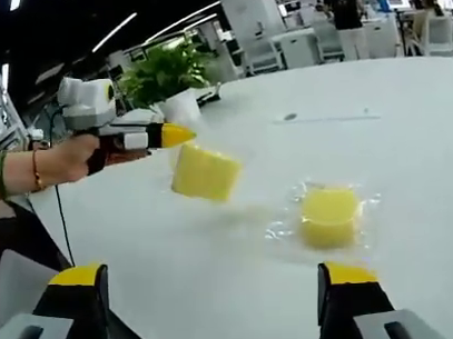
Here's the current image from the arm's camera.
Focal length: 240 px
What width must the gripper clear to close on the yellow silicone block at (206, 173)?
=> ~9.0 centimeters
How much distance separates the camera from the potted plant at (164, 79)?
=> ~73.1 centimeters
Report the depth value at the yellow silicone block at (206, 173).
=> ~33.8 centimeters
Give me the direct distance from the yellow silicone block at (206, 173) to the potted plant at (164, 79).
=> ~51.3 centimeters
